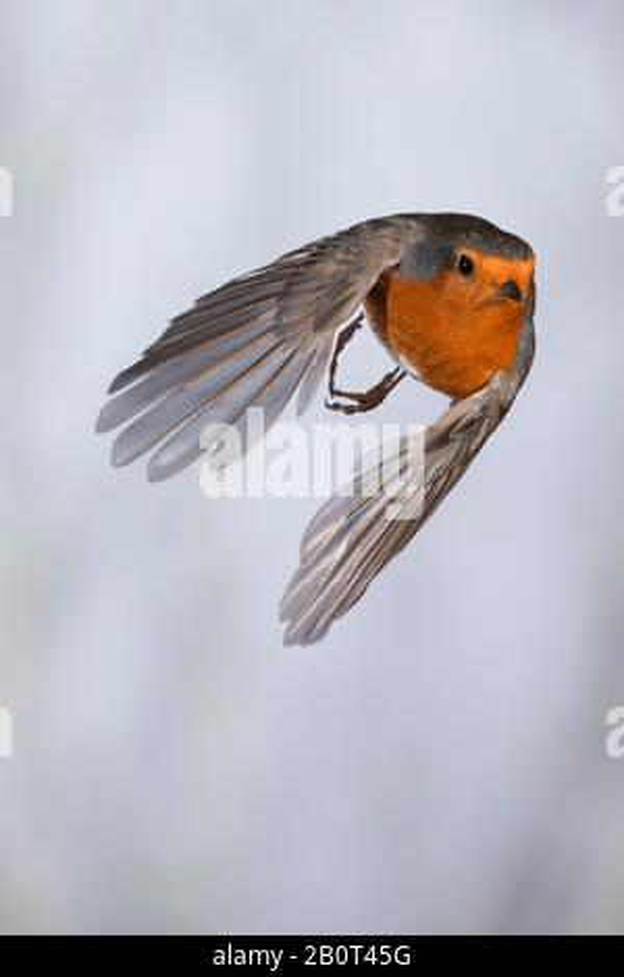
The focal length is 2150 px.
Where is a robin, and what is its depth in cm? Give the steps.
Pixel: (302, 344)
Edges: (157, 481), (531, 260)
Apparent span = √((531 − 157)² + (481 − 260)²) = 434 px
Real span ≈ 13.0 cm
Depth = focal length × real span ÷ apparent span = 2150 × 13.0 ÷ 434 = 64.4 cm
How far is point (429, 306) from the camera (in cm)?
64.2
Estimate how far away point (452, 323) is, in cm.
64.4
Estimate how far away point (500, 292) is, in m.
0.642
